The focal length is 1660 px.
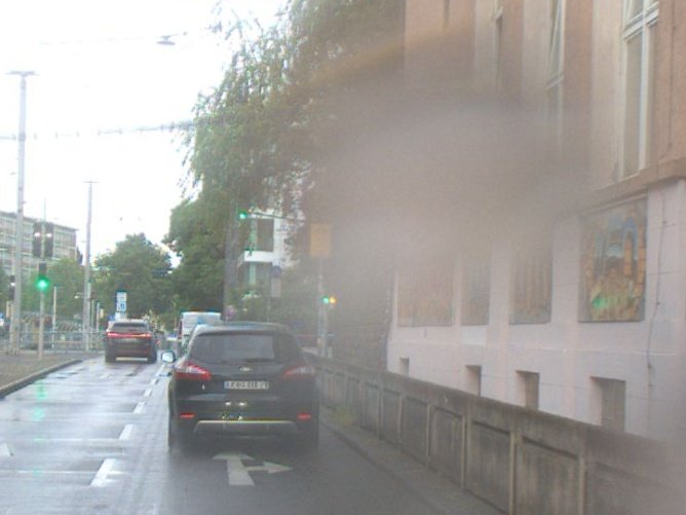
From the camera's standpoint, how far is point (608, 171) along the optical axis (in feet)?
63.3

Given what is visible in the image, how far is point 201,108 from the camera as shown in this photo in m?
55.7

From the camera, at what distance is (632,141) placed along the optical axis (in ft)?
63.3

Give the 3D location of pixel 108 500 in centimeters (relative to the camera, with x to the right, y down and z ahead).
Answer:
(-196, 193, 1374)

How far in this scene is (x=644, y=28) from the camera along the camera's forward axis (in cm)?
1860

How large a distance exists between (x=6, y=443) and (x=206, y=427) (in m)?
2.81

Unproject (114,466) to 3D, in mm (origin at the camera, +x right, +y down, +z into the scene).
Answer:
(-2382, 2071, 17149)

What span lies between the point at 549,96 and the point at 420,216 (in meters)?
9.86

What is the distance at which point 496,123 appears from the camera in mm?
27697

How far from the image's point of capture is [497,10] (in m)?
27.8

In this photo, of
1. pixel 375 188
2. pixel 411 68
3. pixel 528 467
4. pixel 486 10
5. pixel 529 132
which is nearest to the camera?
pixel 528 467

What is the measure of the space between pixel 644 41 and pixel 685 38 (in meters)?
3.33

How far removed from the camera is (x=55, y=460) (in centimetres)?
1721

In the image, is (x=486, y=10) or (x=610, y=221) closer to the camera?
(x=610, y=221)

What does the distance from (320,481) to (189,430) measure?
3.32 metres

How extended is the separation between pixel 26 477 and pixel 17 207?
56142 millimetres

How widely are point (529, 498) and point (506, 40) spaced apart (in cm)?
1358

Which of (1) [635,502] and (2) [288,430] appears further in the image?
(2) [288,430]

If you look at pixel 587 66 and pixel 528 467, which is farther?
pixel 587 66

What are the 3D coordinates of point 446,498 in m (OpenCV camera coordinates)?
(0.84, 1.87, 13.50)

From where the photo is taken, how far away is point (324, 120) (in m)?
43.7

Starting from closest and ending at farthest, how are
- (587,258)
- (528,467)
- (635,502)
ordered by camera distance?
(635,502) < (528,467) < (587,258)

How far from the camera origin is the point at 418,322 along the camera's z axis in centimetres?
3211
